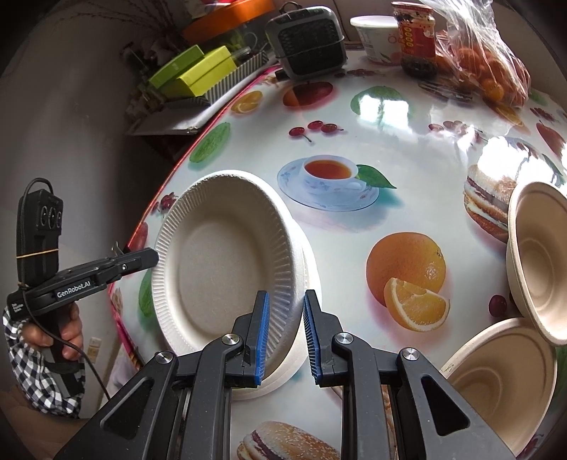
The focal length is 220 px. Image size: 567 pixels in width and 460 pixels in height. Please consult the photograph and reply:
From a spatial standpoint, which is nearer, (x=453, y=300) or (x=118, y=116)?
(x=453, y=300)

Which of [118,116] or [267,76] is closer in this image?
[267,76]

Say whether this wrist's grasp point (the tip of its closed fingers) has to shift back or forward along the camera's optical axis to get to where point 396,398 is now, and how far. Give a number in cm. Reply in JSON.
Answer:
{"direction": "back", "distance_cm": 7.2}

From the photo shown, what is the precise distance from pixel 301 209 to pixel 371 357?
15.7cm

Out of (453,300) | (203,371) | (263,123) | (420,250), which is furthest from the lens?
(263,123)

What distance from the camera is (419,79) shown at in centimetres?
22.2

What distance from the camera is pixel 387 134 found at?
0.202 meters

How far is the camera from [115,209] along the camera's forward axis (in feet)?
2.882

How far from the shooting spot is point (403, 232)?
15.9cm

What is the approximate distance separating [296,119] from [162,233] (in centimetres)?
22.4

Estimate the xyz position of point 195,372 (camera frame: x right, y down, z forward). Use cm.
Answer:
(-3.3, 4.9, 6.5)

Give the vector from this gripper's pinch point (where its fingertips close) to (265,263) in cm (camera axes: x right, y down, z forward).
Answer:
(-1.2, -2.2, 1.3)

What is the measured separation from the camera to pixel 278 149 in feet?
0.828

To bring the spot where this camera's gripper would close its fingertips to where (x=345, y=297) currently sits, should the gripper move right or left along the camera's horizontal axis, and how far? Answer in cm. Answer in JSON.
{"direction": "right", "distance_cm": 4.7}

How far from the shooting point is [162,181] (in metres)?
1.030

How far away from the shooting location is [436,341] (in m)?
0.117

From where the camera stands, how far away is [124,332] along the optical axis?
0.799 ft

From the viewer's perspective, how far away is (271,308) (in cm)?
12.8

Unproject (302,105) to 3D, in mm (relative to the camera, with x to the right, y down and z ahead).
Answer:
(29, -199, 277)

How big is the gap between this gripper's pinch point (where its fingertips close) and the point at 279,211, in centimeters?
5.4

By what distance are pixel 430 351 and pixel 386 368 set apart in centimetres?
9.0

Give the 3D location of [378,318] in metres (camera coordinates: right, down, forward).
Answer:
(0.070, 0.057, 0.142)

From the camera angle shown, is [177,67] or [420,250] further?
[177,67]

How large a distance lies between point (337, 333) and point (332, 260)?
95mm

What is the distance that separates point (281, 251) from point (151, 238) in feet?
0.840

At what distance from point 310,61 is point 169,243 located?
0.348m

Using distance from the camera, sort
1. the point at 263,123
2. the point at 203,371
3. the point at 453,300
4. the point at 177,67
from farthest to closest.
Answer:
the point at 177,67 → the point at 263,123 → the point at 453,300 → the point at 203,371
